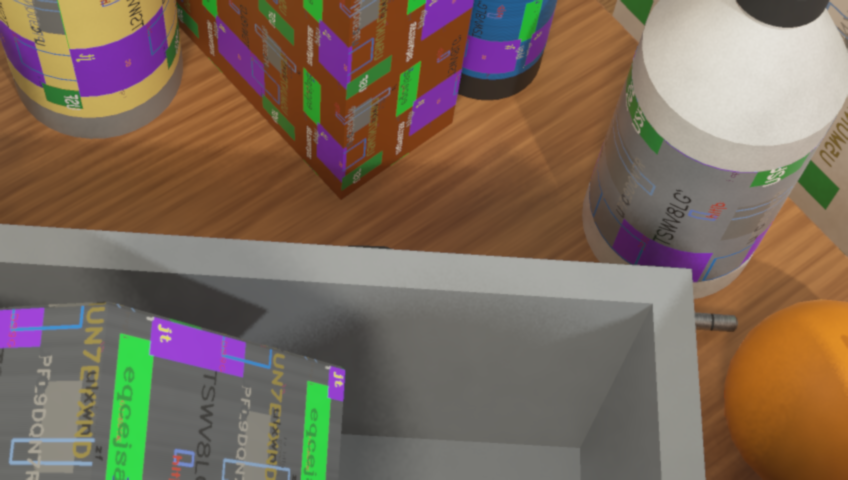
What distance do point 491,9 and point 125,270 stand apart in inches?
7.54

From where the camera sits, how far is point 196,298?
15.75 inches

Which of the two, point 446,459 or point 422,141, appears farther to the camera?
point 422,141

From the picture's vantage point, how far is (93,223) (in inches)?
20.74

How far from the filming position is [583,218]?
0.54 metres

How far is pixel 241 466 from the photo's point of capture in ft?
1.02

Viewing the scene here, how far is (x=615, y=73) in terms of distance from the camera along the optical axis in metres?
0.58

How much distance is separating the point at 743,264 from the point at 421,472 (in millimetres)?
145

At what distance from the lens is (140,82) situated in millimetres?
524

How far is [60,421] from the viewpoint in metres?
0.28

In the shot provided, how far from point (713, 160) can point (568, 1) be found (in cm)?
16.9

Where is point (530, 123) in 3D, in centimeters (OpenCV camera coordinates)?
(4.3, -4.7, 56.3)

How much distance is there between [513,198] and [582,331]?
0.14 m

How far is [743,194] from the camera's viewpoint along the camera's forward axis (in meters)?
0.46

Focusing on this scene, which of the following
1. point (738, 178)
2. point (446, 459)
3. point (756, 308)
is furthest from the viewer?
point (756, 308)

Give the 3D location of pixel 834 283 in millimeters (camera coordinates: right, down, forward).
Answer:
(157, 17, 539)

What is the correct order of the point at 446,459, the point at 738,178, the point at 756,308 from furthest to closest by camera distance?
1. the point at 756,308
2. the point at 446,459
3. the point at 738,178

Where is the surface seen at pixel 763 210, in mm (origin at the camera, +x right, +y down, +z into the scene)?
(115, -10, 477)

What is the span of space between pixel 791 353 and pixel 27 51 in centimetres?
28.4

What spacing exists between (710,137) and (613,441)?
99 millimetres

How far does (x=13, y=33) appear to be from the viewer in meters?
0.50

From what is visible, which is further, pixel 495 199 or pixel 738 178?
pixel 495 199
